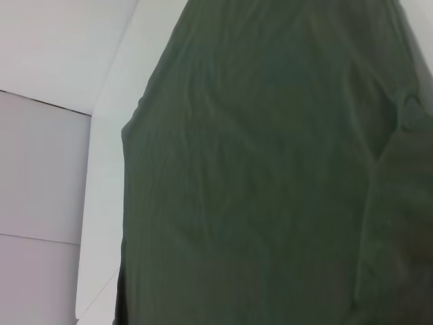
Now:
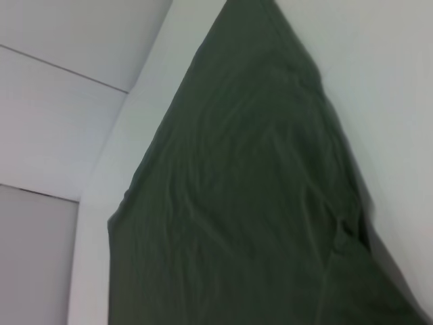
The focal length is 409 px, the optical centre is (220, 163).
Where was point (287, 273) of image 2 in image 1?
[322, 161]
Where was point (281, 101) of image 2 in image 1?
out of view
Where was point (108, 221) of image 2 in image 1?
[122, 131]
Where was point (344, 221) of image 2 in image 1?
[398, 95]
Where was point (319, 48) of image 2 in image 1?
out of view
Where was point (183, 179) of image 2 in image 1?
[203, 79]
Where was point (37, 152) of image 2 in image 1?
[46, 60]
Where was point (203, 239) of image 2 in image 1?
[225, 137]
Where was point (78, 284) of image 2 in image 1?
[94, 194]
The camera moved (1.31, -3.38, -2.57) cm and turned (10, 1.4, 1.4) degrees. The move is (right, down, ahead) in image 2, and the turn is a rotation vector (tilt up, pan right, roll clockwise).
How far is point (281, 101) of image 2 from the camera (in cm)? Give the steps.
In image 1: out of view, so can't triangulate
Estimated depth ≈ 36.2 cm
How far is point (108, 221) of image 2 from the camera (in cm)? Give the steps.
In image 1: (122, 131)
Lens distortion: small
Without the rotation = (122, 131) rotated by (-10, -1.4, -1.4) degrees = (111, 205)
Shift in y = 205 − 221 = -16 px
Pixels from centre = 205 − 163 = 42 px
Depth = (focal length × move down − pixels from centre × move ahead) ÷ shift = (409 × (-3.38) − 42 × (-2.57)) ÷ (-16) = (-1382.42 − (-107.94)) ÷ (-16) = -1274.48 ÷ (-16) = 79.7 cm
